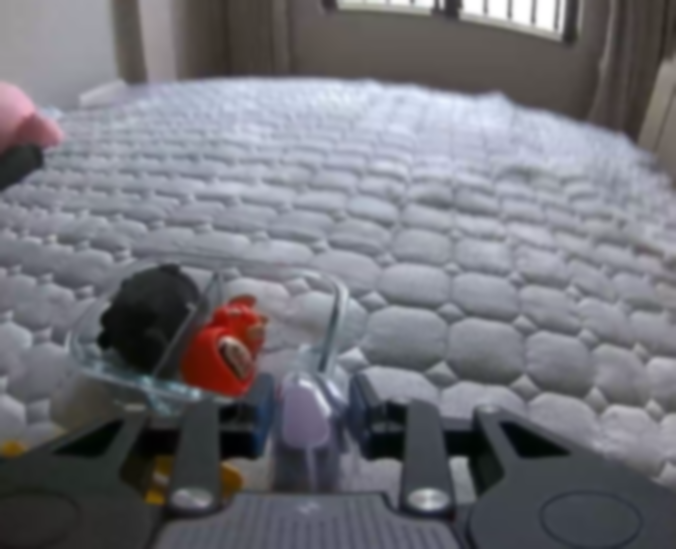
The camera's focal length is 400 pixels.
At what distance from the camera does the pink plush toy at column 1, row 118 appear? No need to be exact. 0.68 m.
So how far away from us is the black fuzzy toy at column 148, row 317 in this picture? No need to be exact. 0.26 m.
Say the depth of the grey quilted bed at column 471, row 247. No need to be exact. 0.44 m.
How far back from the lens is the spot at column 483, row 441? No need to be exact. 0.08 m.
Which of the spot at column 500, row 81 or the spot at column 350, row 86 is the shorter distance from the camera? The spot at column 350, row 86.
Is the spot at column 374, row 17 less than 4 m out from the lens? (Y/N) Y.
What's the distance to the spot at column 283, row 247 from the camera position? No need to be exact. 0.43 m.
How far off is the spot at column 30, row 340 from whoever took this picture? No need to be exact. 0.30 m.
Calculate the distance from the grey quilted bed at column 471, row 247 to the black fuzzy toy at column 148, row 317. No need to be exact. 0.34 m.
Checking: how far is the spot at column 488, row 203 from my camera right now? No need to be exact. 0.54 m.
